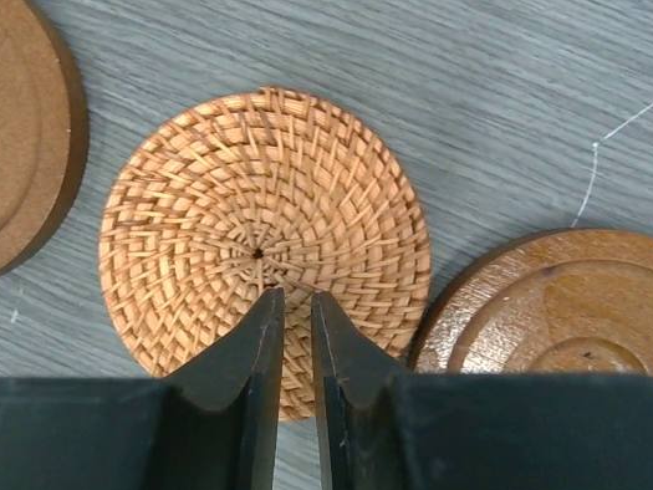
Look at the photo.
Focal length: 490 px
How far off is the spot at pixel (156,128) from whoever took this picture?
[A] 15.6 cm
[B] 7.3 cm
[A] 15.6 cm

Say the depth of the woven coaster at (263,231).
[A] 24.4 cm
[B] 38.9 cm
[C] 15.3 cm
[C] 15.3 cm

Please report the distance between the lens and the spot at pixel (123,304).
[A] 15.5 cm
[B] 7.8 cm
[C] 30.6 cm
[A] 15.5 cm

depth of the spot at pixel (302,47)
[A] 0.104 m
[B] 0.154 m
[B] 0.154 m

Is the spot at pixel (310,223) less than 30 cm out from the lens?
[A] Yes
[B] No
[A] Yes

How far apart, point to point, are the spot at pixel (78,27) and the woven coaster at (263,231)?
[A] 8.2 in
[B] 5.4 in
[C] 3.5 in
[C] 3.5 in

